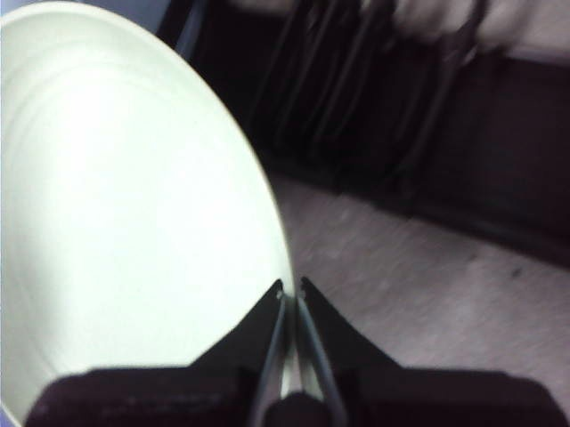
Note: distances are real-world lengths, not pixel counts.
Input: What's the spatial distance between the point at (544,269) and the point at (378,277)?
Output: 9.4 cm
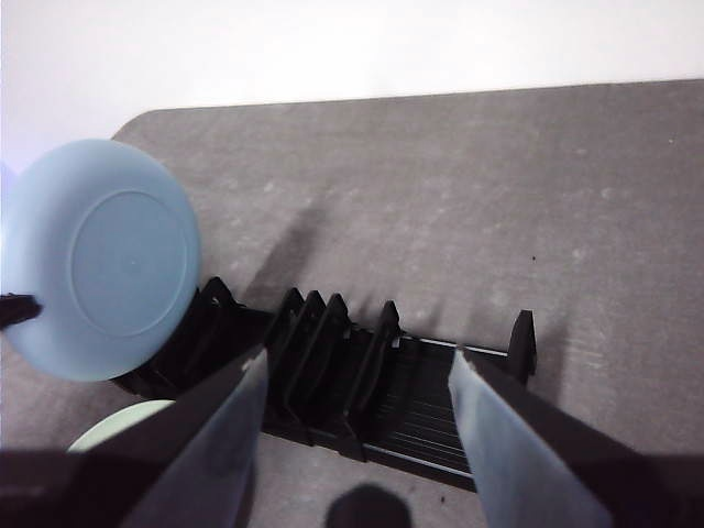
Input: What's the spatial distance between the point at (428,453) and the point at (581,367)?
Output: 14.2 cm
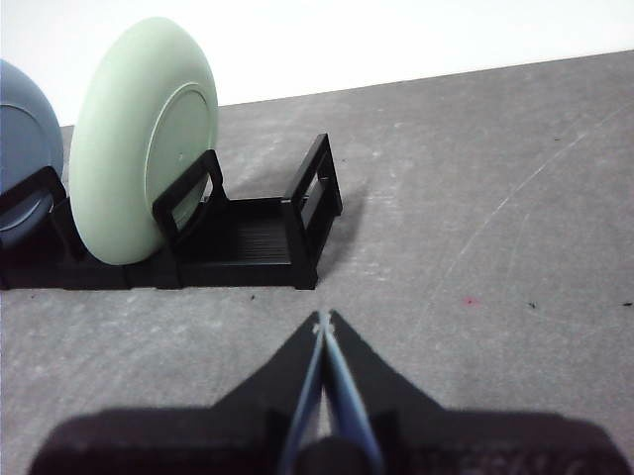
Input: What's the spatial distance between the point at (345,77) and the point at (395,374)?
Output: 72.9 cm
